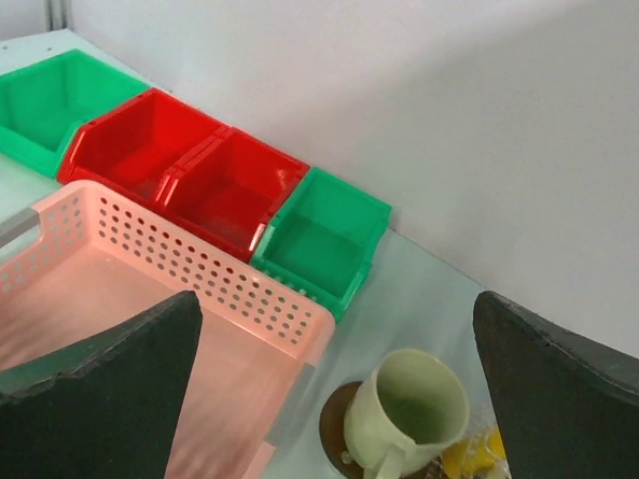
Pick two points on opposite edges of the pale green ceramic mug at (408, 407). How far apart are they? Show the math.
Real span: about 11.4 cm
Edges: (351, 455), (453, 372)
Span in the image = sqrt((453 - 351)^2 + (455 - 372)^2) = 132 px
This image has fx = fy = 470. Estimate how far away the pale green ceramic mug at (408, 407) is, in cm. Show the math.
Depth = focal length * real span / span in the image = 470 * 11.4 / 132 = 40.6 cm
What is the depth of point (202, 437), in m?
0.409
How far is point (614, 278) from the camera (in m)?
0.621
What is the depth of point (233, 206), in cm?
62.7
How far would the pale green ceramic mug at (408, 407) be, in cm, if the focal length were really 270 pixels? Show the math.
Depth = focal length * real span / span in the image = 270 * 11.4 / 132 = 23.3 cm
